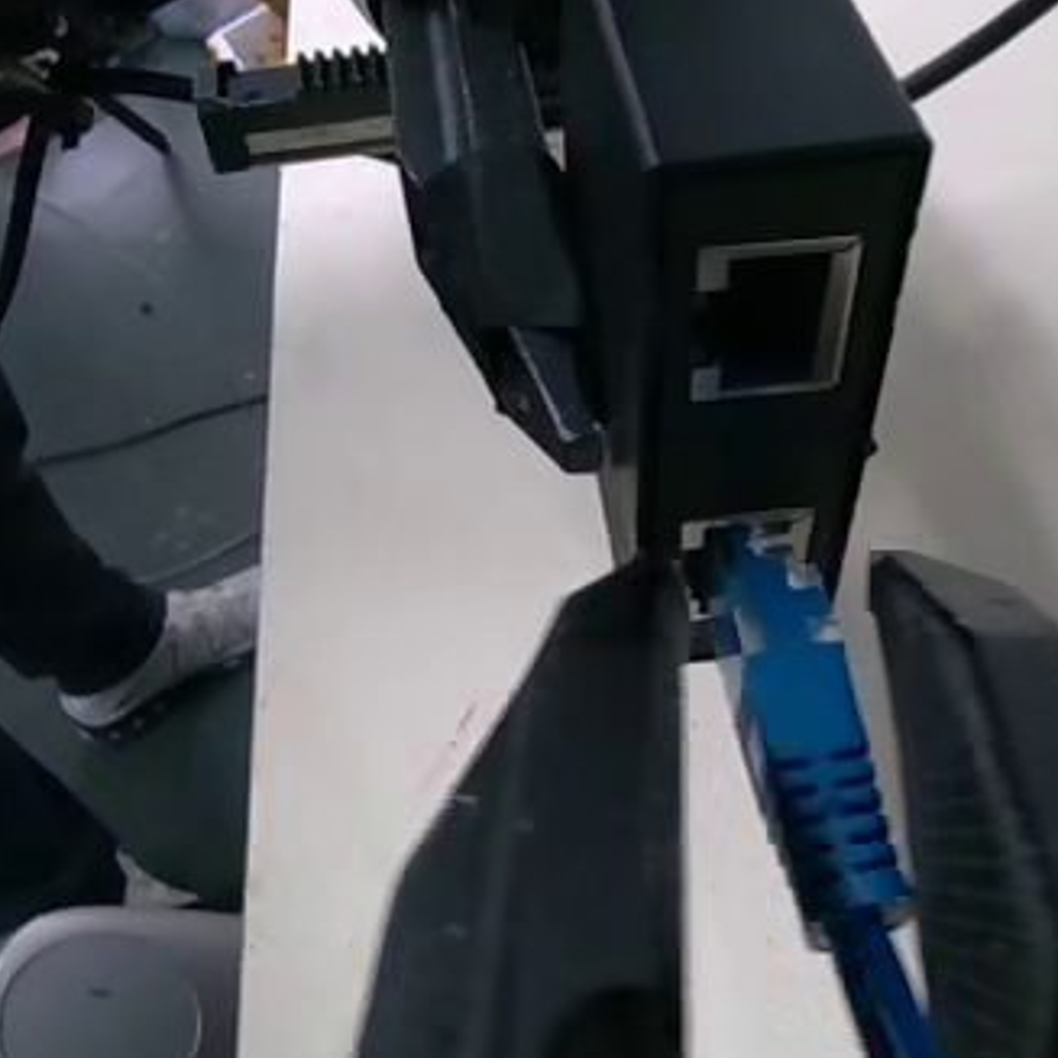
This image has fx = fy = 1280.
(1) gripper aperture needed for the port seen at (774, 302)?
Solution: about 1.2 centimeters
(2) What's the camera's distance to the port seen at (774, 302)?
Solution: about 10.0 centimeters
